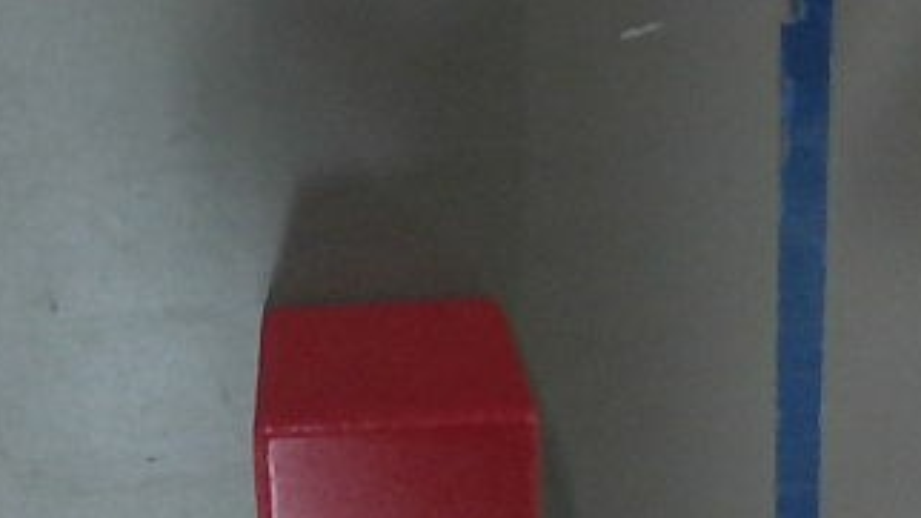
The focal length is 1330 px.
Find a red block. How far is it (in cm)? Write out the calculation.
Position in the image: (396, 479)
Edge pixels: (255, 483), (541, 472)
Size in pixels = sqrt((541 - 255)**2 + (483 - 472)**2) = 286 px
Real size ~ 4.8 cm
Distance = focal length * real size / size in pixels = 1330 * 4.8 / 286 = 22.3 cm
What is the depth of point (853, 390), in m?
0.28
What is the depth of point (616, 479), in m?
0.28
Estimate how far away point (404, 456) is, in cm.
21.9
